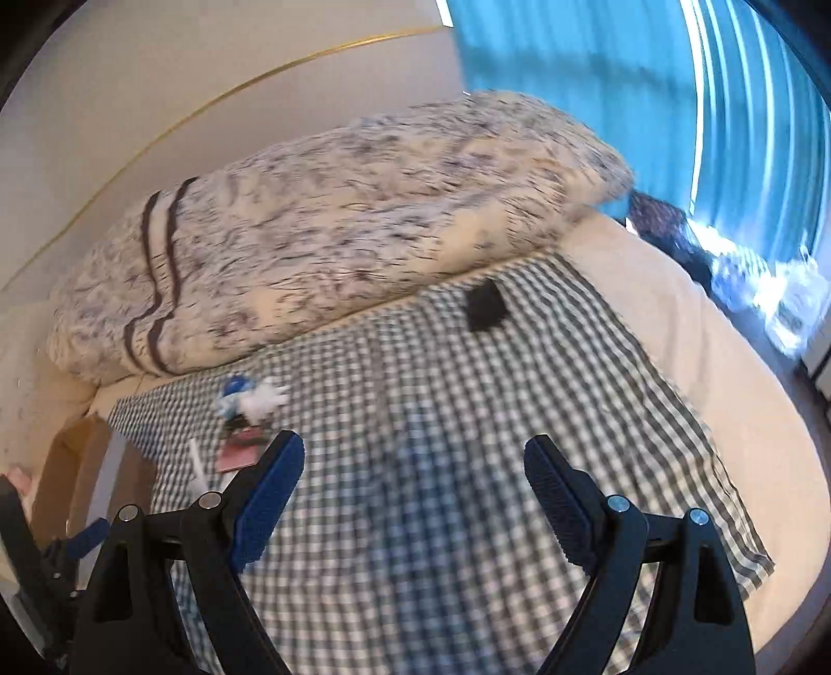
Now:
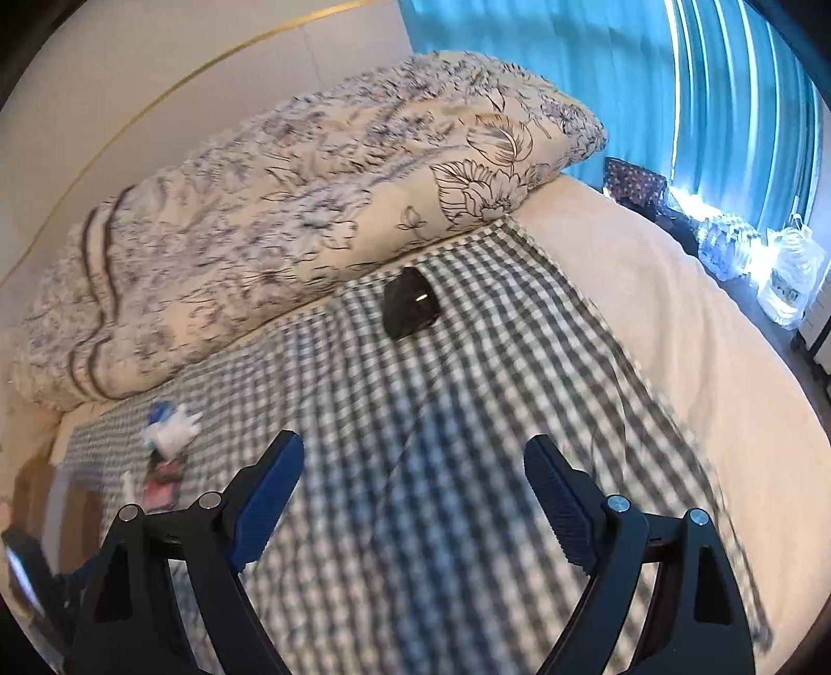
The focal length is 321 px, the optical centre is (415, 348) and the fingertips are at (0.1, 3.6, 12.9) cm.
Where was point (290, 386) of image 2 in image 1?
[387, 363]
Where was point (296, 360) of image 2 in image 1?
[390, 343]
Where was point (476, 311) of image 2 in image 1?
[534, 316]
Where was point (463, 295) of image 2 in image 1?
[525, 303]
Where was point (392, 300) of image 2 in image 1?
[478, 302]
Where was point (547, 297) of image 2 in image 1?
[588, 310]
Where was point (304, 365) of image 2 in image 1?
[399, 348]
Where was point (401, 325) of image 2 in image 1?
[483, 322]
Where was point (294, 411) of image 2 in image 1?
[393, 382]
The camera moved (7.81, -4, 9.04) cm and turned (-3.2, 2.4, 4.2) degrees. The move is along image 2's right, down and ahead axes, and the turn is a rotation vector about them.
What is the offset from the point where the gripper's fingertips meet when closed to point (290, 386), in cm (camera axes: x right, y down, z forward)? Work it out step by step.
In image 1: (387, 363)
Lens distortion: too large to triangulate
Depth by eye ≈ 31.4 cm
Right of the camera ≈ -13.0 cm
Down from the camera ≈ 3.9 cm
From the fingertips = (right, down, depth) − fingertips = (-13.0, 3.9, 31.4) − (0.1, 3.6, 12.9) = (-13.1, 0.3, 18.5) cm
Is that point where the fingertips would close? no
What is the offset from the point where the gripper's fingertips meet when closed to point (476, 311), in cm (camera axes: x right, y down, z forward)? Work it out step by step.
In image 1: (534, 316)
Lens distortion: too large to triangulate
Depth by eye ≈ 31.5 cm
Right of the camera = (x − centre x) × depth / focal length = (476 − 415) × 31.5 / 321 = 6.0 cm
Down from the camera = (y − centre y) × depth / focal length = (311 − 348) × 31.5 / 321 = -3.6 cm
From the fingertips = (right, down, depth) − fingertips = (6.0, -3.6, 31.5) − (0.1, 3.6, 12.9) = (5.9, -7.2, 18.6) cm
Is that point where the fingertips would close? no
